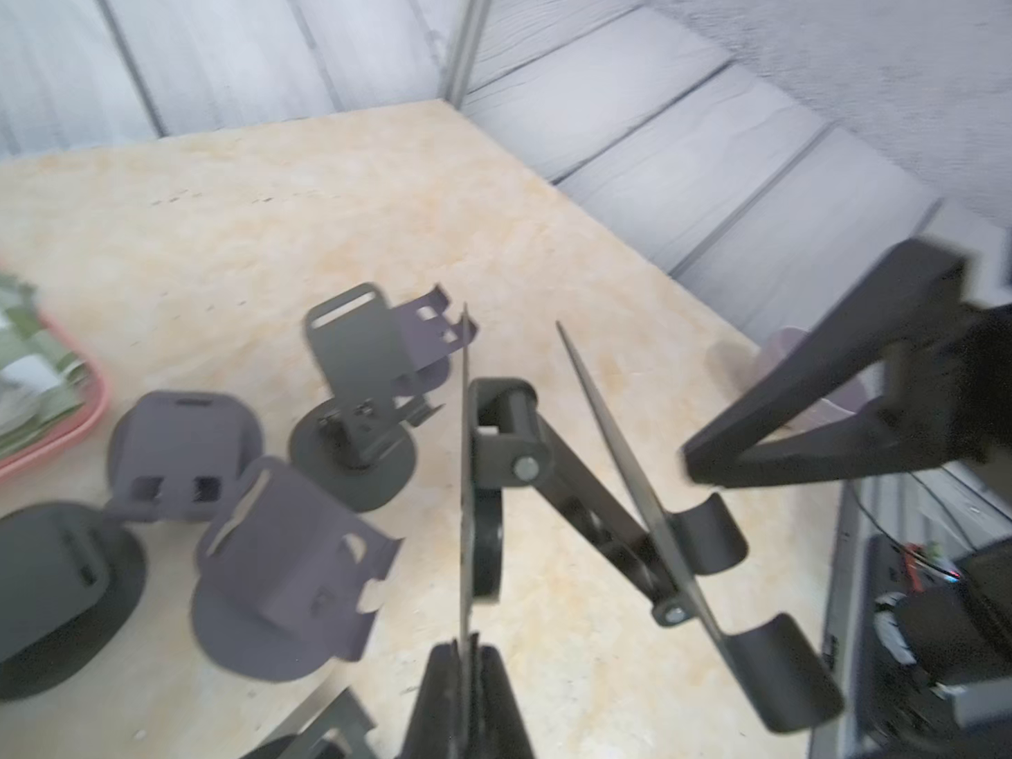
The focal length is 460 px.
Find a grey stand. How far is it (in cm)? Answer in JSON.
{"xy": [284, 575], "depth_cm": 20.3}
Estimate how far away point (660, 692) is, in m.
0.29
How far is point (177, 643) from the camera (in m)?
0.23
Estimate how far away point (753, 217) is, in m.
0.57
